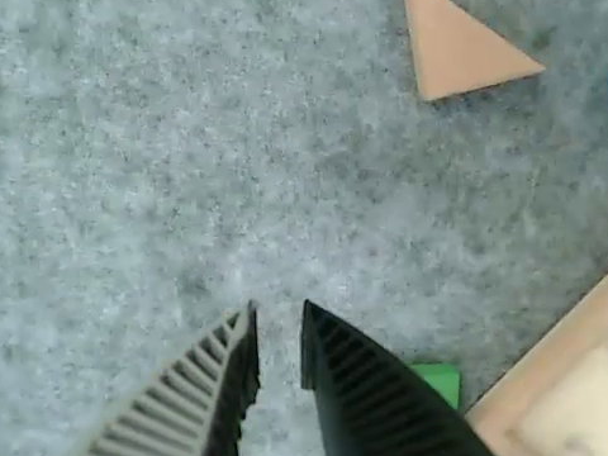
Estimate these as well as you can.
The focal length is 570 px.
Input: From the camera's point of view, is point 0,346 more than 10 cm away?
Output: Yes.
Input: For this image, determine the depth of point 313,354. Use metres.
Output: 0.121
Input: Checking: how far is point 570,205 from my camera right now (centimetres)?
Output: 16.8
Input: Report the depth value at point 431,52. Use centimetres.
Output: 15.7
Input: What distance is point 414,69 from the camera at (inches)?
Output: 6.4
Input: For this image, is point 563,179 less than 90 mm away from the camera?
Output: No.
